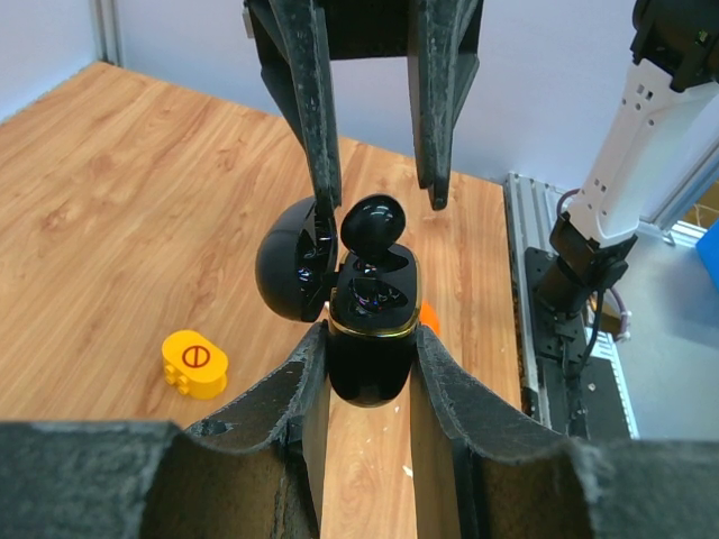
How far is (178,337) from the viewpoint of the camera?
17.66 inches

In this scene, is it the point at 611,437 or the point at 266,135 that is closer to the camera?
the point at 611,437

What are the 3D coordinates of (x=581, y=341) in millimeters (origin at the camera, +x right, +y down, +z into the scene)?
(281, 92, 602)

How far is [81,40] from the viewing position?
0.78 metres

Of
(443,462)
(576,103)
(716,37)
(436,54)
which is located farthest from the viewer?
(576,103)

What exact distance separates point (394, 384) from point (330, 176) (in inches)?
2.15

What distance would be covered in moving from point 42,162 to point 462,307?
21.82 inches

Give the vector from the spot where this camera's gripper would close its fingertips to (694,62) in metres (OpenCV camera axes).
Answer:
(0.250, -0.176, 0.207)

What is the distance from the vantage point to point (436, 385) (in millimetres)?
98

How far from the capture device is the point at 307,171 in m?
0.73

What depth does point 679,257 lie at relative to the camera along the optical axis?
81.4cm

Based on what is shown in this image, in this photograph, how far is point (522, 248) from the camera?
0.72 metres

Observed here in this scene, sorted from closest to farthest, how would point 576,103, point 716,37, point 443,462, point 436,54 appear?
point 443,462
point 436,54
point 716,37
point 576,103

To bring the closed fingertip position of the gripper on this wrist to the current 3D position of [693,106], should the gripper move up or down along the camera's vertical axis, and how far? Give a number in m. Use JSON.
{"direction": "up", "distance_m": 0.156}

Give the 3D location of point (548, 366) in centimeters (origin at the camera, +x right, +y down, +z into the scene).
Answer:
(22.6, 11.6, 56.9)

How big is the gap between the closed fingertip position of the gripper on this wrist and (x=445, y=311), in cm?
46.0

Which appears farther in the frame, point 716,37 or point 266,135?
point 266,135

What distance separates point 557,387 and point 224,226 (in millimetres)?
445

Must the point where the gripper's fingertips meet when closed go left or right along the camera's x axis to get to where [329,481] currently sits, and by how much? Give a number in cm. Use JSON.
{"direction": "left", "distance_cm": 3.0}

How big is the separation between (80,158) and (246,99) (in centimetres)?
32.3

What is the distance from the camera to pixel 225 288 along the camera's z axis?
54.3cm

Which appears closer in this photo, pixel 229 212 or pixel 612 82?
pixel 229 212

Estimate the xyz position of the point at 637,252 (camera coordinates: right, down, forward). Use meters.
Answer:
(0.466, -0.029, 0.793)

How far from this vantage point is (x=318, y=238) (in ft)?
0.39

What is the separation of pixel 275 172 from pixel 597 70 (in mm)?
515

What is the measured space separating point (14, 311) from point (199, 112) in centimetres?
42.6

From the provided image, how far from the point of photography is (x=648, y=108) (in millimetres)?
412
